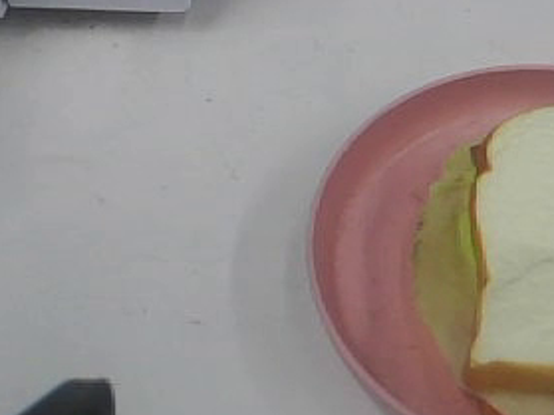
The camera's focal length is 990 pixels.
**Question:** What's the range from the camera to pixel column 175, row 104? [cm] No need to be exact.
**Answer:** around 50 cm

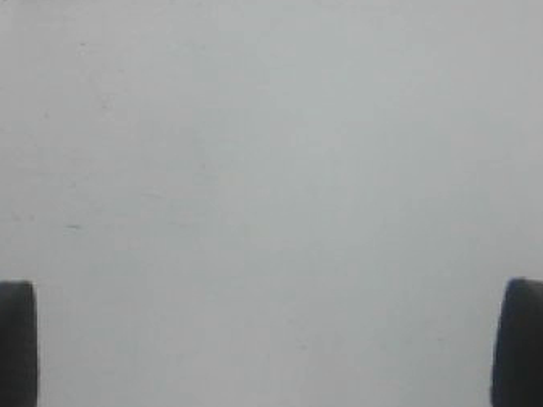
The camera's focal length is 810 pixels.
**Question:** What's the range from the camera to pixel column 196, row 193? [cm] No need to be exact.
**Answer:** around 43 cm

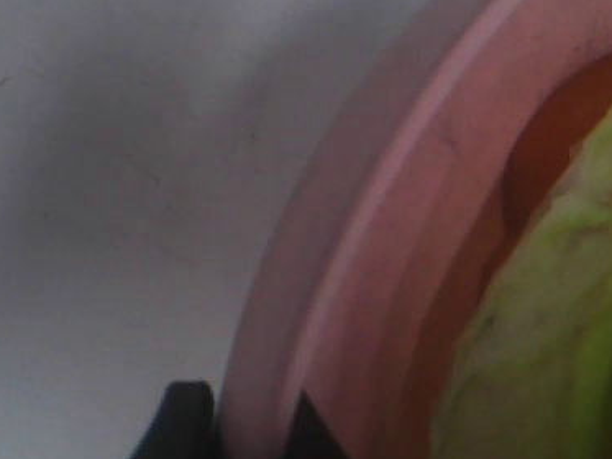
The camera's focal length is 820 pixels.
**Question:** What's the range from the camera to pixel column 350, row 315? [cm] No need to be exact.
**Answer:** around 13 cm

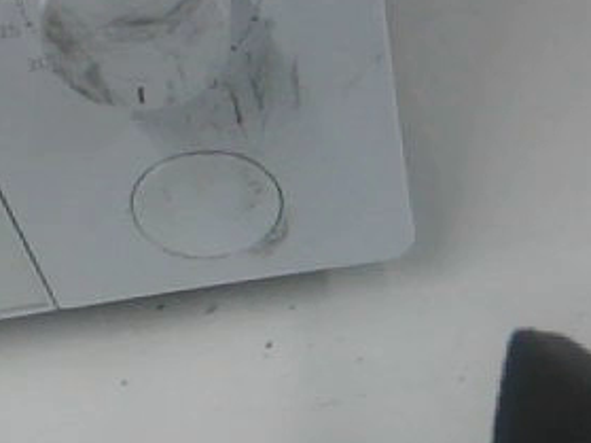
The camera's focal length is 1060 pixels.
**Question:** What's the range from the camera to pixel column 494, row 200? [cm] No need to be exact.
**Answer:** around 29 cm

